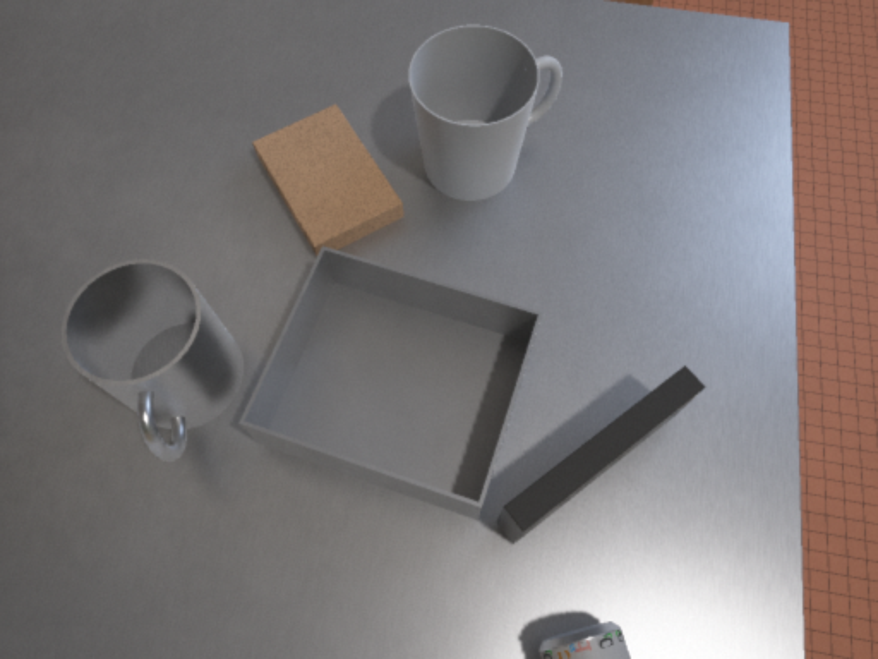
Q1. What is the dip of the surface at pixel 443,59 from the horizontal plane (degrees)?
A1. 86°

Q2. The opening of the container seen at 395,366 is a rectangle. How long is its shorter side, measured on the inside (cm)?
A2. 14 cm

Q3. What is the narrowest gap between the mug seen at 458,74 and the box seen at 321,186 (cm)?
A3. 4 cm

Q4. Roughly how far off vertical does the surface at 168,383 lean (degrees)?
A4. 0°

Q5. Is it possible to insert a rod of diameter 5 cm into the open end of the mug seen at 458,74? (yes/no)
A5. Yes

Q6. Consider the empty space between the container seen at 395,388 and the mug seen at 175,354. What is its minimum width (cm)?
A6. 3 cm

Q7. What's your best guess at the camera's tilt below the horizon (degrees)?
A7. 67°

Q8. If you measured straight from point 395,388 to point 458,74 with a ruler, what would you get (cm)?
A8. 26 cm

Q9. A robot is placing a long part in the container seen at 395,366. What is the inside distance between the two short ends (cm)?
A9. 16 cm

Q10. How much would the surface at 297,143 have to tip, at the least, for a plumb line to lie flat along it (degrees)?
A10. 90°

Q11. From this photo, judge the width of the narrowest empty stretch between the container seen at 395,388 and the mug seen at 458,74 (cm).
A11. 10 cm

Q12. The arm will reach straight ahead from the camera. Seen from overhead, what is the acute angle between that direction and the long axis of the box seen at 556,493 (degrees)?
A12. 55°

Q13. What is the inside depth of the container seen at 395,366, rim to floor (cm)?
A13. 5 cm

